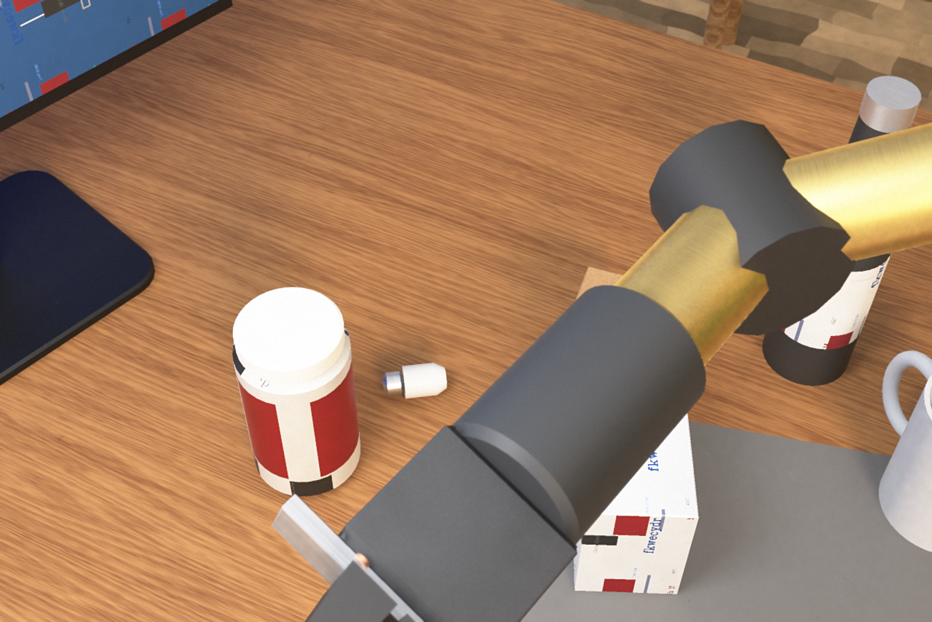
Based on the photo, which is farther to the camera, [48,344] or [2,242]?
[2,242]

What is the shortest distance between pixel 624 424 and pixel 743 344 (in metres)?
0.516

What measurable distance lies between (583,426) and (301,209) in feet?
2.038

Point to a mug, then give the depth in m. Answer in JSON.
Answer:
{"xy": [909, 455], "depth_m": 0.731}

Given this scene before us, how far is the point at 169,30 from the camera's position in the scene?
88.7cm

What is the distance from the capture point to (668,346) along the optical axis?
387mm

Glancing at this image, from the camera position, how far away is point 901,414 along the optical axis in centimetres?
79.0

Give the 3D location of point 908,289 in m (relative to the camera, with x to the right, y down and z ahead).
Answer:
(0.327, -0.016, 0.903)

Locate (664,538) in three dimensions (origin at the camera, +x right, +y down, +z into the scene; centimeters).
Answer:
(11.2, 12.8, 68.9)

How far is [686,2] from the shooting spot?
229.7cm

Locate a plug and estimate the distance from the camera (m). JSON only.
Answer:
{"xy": [416, 381], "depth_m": 0.818}

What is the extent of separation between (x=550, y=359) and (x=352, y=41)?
2.529 ft

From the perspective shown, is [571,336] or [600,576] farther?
[600,576]

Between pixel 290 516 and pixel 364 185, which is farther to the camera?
pixel 364 185

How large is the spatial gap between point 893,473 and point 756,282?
390 mm

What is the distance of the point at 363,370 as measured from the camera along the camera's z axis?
849 mm

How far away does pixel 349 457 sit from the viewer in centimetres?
77.1

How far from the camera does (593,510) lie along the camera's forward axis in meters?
0.368

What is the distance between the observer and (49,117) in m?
1.024
